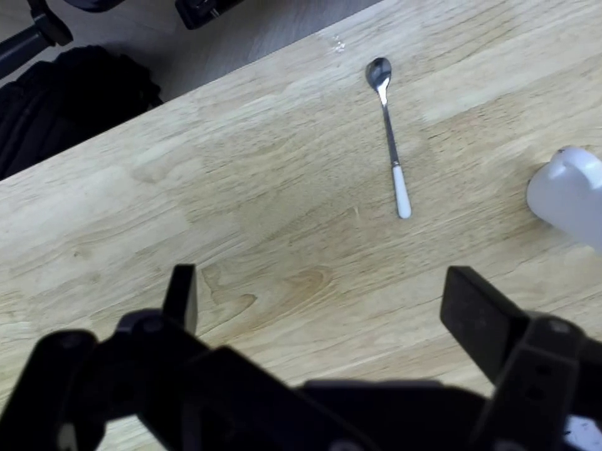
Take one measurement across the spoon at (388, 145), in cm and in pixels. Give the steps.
Physical size: about 17.3 cm
Edge pixels: (376, 58), (398, 215)
Size in the image = sqrt((398 - 376)^2 + (215 - 58)^2) = 159 px
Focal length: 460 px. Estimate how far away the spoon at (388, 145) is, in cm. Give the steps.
Depth = focal length * physical size / size in the image = 460 * 17.3 / 159 = 50.1 cm
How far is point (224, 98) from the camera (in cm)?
49.3
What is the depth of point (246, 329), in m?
0.574
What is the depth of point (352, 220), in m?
0.530
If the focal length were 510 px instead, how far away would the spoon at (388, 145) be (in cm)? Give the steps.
Depth = focal length * physical size / size in the image = 510 * 17.3 / 159 = 55.5 cm
